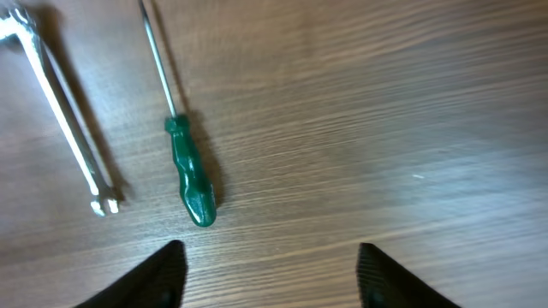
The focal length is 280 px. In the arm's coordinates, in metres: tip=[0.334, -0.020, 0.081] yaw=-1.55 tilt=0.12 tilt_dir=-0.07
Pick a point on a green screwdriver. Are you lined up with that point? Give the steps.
Green screwdriver: pixel (197, 187)
Spot straight below the gripper: (270, 164)
Gap right in the image: about -0.044 m
Gap up in the image: about -0.010 m
Image right, in the arm's axes = (cos(yaw), sin(yaw)) = (cos(-1.55), sin(-1.55)) = (0.021, -1.000)
Image up, in the arm's axes = (-sin(yaw), cos(yaw)) = (1.000, 0.021)
Move = gap right * image right + gap up * image up = -0.044 * (0.021, -1.000) + (-0.010) * (1.000, 0.021) = (-0.011, 0.044) m
Target = tip + move = (0.334, -0.020) + (-0.011, 0.044) = (0.323, 0.024) m
Distance to move = sqrt((-0.011)^2 + 0.044^2) = 0.045 m
Lined up (within 0.02 m)? 0.045 >= 0.02, so no
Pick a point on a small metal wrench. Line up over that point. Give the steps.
Small metal wrench: pixel (18, 24)
Spot straight below the gripper: (270, 164)
Gap right in the image: about -0.132 m
Gap up in the image: about 0.082 m
Image right, in the arm's axes = (cos(yaw), sin(yaw)) = (cos(-1.55), sin(-1.55)) = (0.021, -1.000)
Image up, in the arm's axes = (-sin(yaw), cos(yaw)) = (1.000, 0.021)
Move = gap right * image right + gap up * image up = -0.132 * (0.021, -1.000) + 0.082 * (1.000, 0.021) = (0.079, 0.134) m
Target = tip + move = (0.334, -0.020) + (0.079, 0.134) = (0.413, 0.114) m
Distance to move = sqrt(0.079^2 + 0.134^2) = 0.156 m
Lined up before moving (within 0.02 m)? 0.156 >= 0.02, so no
